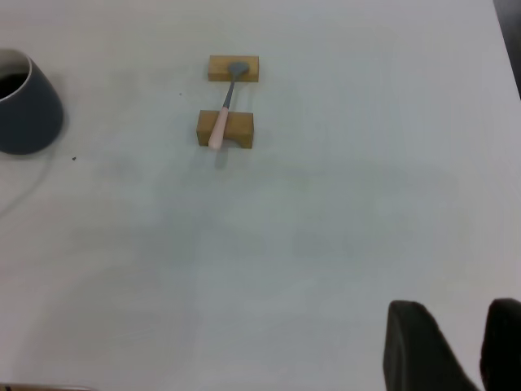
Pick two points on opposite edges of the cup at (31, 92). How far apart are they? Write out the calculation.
Physical size ≈ 10.8 cm
Edges: (31, 59), (31, 152)
Apparent size = 152 − 59 = 93 px
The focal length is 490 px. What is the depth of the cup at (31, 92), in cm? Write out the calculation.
Distance = focal length × physical size / apparent size = 490 × 10.8 / 93 = 56.9 cm
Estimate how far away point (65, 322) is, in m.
0.494
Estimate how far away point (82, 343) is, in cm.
48.3
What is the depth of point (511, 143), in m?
0.600
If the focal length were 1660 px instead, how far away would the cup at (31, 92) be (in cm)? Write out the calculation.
Distance = focal length × physical size / apparent size = 1660 × 10.8 / 93 = 192.8 cm
